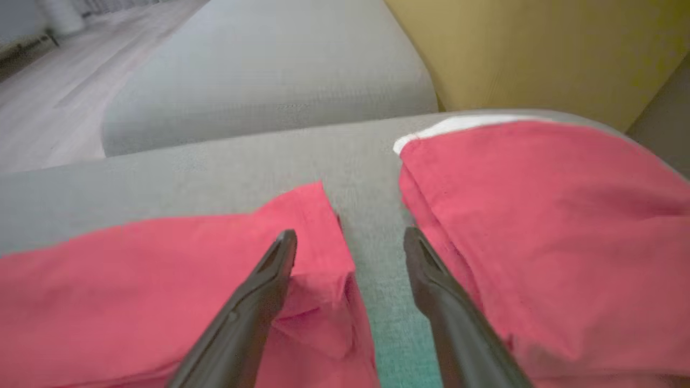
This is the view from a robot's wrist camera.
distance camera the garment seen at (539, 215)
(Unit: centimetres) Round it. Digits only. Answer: 12
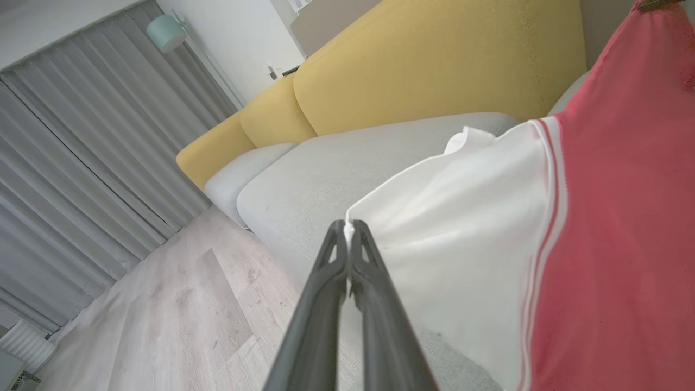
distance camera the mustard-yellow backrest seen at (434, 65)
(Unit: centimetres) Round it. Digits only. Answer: 71
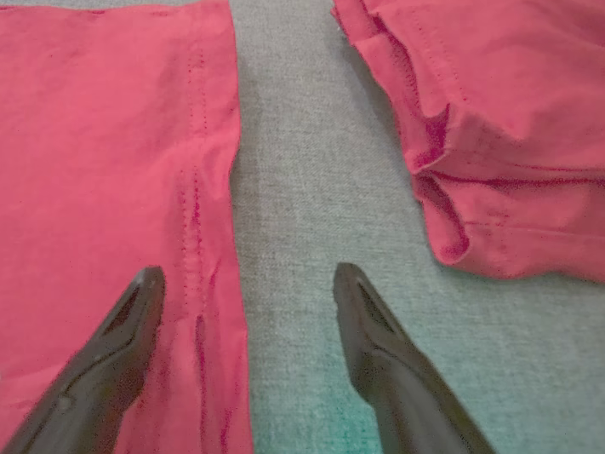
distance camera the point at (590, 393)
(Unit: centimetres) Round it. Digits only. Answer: 13
